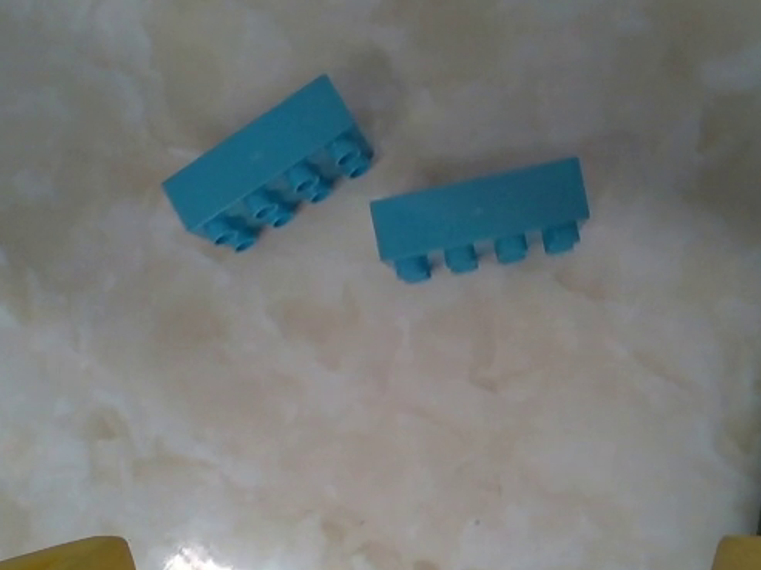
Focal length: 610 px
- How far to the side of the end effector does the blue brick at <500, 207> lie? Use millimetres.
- Approximately 24 millimetres right.
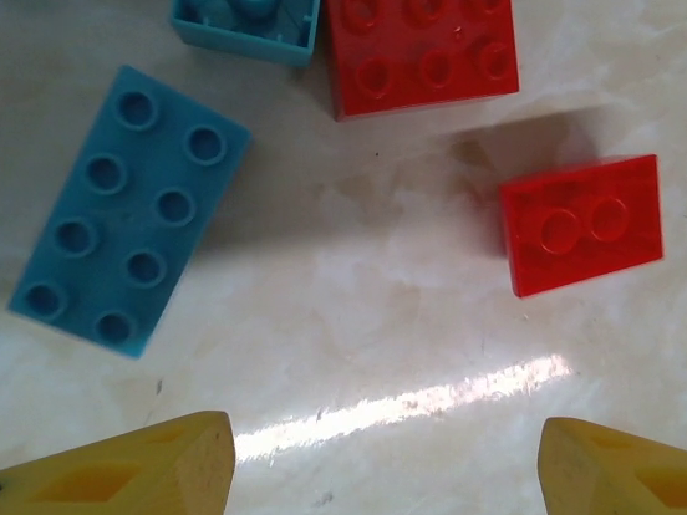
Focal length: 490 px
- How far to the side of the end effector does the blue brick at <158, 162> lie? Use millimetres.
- Approximately 54 millimetres left.
